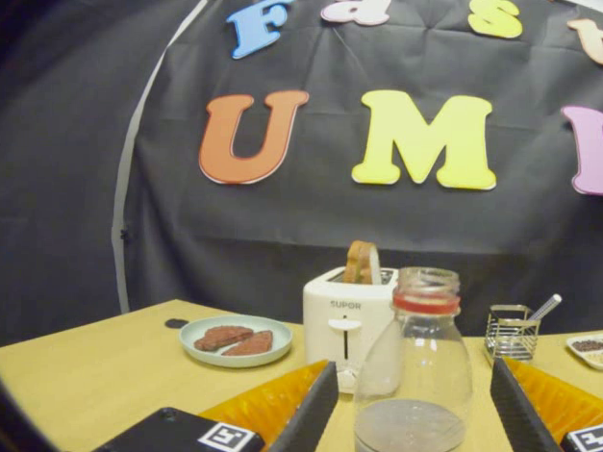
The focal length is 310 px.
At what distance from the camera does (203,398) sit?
1.087 ft

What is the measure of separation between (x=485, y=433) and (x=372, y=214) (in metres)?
0.556

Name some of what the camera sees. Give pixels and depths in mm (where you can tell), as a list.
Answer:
- wire holder (513, 333)
- worktop (108, 375)
- white toaster (346, 321): 343 mm

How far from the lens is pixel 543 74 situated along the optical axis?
601mm

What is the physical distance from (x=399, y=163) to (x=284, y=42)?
0.618m

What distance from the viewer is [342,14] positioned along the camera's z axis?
812 millimetres

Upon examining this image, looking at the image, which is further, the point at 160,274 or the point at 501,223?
the point at 160,274

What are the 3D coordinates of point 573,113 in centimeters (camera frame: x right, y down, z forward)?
(68.3, -37.6, 55.9)

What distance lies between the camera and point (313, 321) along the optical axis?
0.368m

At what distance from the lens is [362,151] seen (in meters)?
0.726

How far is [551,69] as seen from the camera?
23.31 inches

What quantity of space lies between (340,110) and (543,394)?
801 mm

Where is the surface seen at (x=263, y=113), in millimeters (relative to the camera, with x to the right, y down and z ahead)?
(-129, -354, 834)

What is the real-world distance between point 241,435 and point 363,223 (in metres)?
0.654

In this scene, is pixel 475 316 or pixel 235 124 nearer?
pixel 475 316

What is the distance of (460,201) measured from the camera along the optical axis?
0.637m

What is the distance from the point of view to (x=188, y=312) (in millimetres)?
689

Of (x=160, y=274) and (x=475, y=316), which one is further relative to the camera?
(x=160, y=274)
